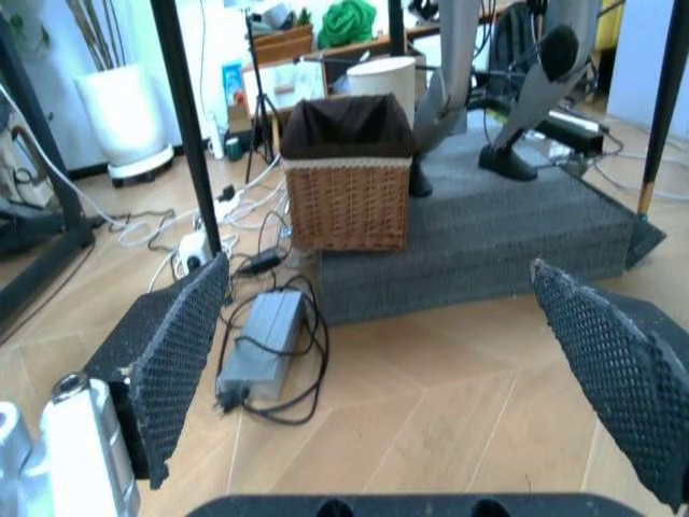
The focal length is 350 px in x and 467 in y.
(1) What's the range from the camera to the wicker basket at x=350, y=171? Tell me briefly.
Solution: I'd say 0.8 m.
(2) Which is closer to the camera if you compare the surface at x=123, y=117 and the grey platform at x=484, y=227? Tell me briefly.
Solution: the grey platform at x=484, y=227
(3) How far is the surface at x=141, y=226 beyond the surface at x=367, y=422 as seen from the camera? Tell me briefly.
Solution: About 1.0 m.
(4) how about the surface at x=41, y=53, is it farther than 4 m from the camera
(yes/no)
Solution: No.
